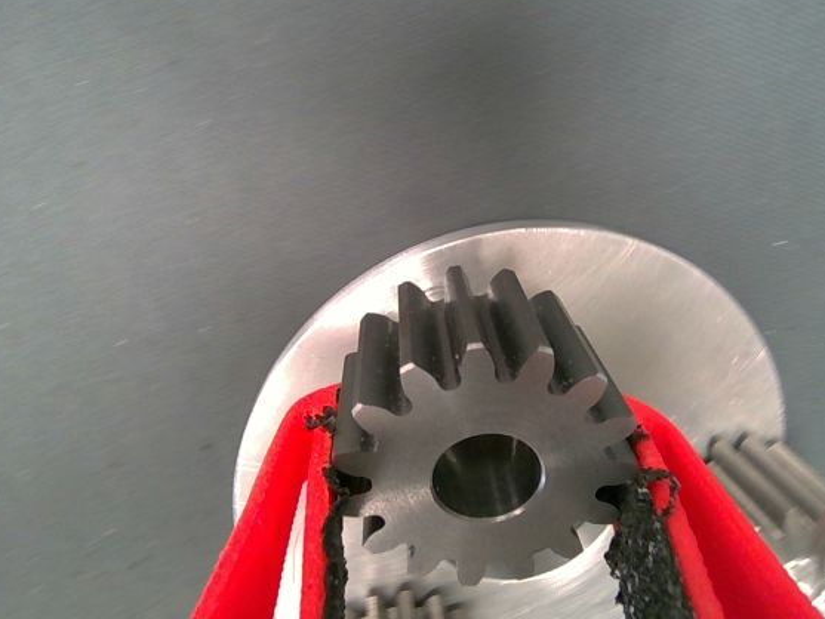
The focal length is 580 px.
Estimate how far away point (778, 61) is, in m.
0.12
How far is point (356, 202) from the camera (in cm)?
12.2
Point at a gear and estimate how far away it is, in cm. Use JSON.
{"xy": [486, 422], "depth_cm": 7.6}
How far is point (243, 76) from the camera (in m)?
0.11
